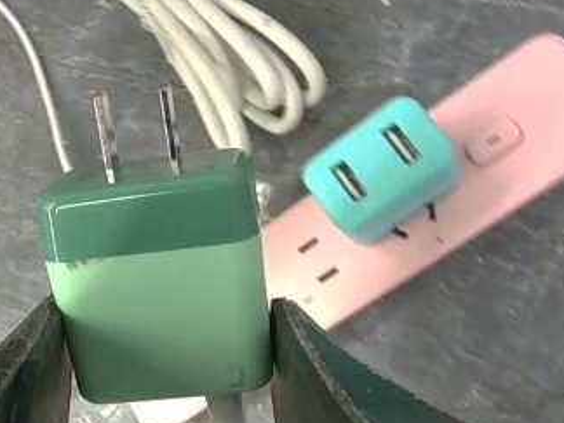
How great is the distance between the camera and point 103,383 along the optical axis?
0.427 ft

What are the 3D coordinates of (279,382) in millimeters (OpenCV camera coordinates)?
(-1, 33, 133)

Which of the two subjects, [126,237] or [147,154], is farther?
[147,154]

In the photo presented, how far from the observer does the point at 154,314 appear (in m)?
0.126

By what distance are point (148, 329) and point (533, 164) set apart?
15.8 cm

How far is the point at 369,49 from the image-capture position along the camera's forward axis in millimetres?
285

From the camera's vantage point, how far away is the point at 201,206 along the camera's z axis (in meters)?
0.121

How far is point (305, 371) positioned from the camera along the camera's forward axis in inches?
4.23

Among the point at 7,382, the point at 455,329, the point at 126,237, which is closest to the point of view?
the point at 7,382

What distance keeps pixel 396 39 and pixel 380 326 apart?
11.4 cm

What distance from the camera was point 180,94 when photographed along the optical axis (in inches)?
11.92

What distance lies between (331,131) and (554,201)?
0.282 ft

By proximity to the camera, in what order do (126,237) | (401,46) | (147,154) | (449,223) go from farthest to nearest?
(147,154), (401,46), (449,223), (126,237)

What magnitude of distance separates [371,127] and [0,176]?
200 mm

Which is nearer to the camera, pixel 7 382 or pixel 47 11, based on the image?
pixel 7 382

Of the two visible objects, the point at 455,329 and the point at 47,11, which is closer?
the point at 455,329

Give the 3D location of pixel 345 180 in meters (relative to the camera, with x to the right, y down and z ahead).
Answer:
(0.018, -0.009, 0.206)

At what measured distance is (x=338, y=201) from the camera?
0.205m

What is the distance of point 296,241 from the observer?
0.827 feet

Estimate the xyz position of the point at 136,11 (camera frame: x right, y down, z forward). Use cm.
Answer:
(-6.3, -8.6, 28.9)

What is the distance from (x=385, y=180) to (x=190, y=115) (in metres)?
0.125

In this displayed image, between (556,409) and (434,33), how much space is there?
0.147 meters

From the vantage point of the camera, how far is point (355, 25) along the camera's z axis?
0.288 meters
